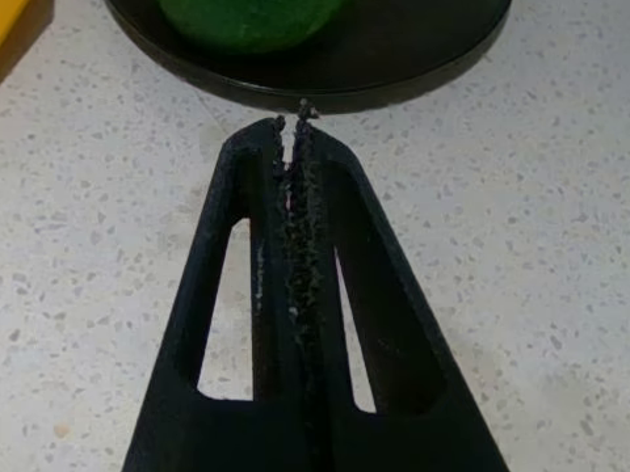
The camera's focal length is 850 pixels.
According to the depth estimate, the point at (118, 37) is 14.3 inches from the camera.
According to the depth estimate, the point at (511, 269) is 13.3 inches from the camera.
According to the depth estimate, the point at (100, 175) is 12.9 inches from the camera.
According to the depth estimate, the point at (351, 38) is 14.7 inches from the camera.
